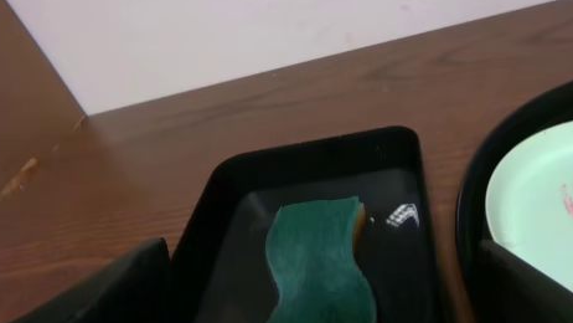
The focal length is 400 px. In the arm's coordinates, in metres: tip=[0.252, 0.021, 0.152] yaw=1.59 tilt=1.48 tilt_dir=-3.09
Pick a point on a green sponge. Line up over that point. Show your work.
Green sponge: pixel (324, 309)
Spot straight below the gripper: below the picture
Offset right in the picture ≈ -0.037 m
Offset up in the picture ≈ 0.078 m
Picture right, in the arm's axes = (cos(yaw), sin(yaw)) = (cos(1.59), sin(1.59)) = (-0.019, 1.000)
Picture up, in the arm's axes = (-sin(yaw), cos(yaw)) = (-1.000, -0.019)
Move = offset right * picture right + offset up * picture up = -0.037 * (-0.019, 1.000) + 0.078 * (-1.000, -0.019) = (-0.077, -0.038) m
New position = tip + move = (0.252, 0.021) + (-0.077, -0.038) = (0.175, -0.017) m
Length of the move = sqrt((-0.077)^2 + (-0.038)^2) = 0.086 m
Lined up before the move (within 0.02 m)? 0.086 >= 0.02, so no
